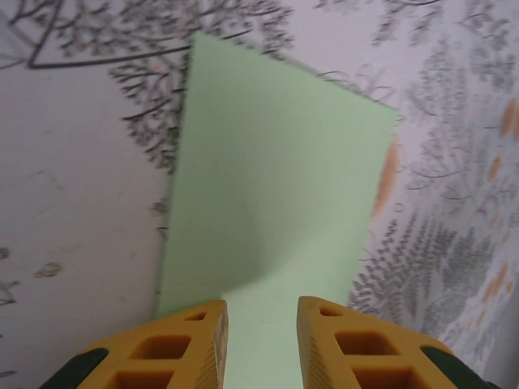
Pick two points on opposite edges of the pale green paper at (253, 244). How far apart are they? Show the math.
Actual size ~ 9.2 cm
Edge pixels: (228, 342), (298, 69)
Size in the image = sqrt((298 - 228)**2 + (342 - 69)**2) = 282 px
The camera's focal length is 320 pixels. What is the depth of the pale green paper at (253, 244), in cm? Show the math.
Depth = focal length * actual size / size in the image = 320 * 9.2 / 282 = 10.4 cm
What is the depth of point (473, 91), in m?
0.18
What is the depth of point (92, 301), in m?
0.07
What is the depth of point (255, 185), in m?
0.10
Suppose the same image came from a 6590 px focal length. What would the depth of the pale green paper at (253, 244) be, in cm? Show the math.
Depth = focal length * actual size / size in the image = 6590 * 9.2 / 282 = 215.0 cm
